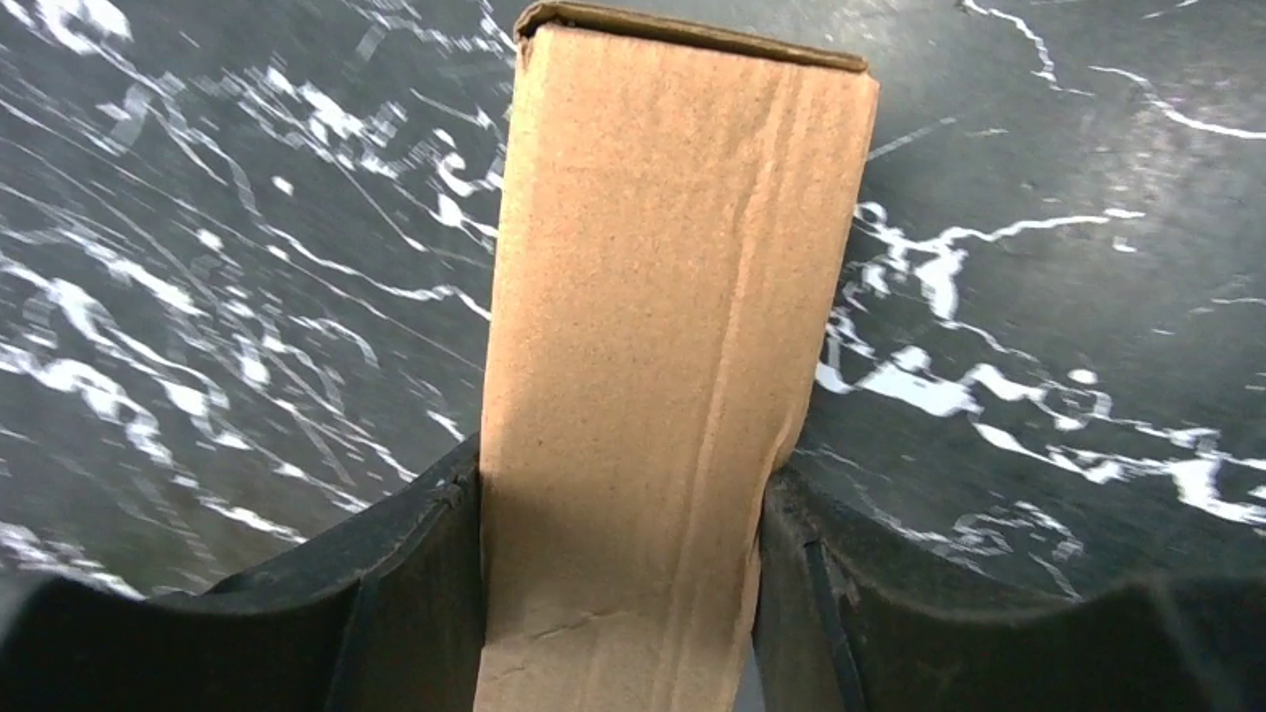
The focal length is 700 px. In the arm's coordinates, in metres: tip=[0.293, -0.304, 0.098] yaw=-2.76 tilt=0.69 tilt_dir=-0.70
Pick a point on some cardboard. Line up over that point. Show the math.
Cardboard: pixel (691, 125)
Spot straight below the gripper: (619, 444)
Error right in the image ≈ 0.022 m
Error up in the image ≈ 0.063 m
Image right, in the arm's axes = (cos(yaw), sin(yaw)) = (cos(-2.76), sin(-2.76)) = (-0.928, -0.372)
Image up, in the arm's axes = (-sin(yaw), cos(yaw)) = (0.372, -0.928)
Move = error right × image right + error up × image up = 0.022 × (-0.928, -0.372) + 0.063 × (0.372, -0.928) = (0.003, -0.067) m
Goal = tip + move = (0.293, -0.304) + (0.003, -0.067) = (0.296, -0.371) m
Distance to move = √(0.003² + (-0.067)²) = 0.067 m
Lined up before the move (within 0.02 m)? 0.067 ≥ 0.02, so no
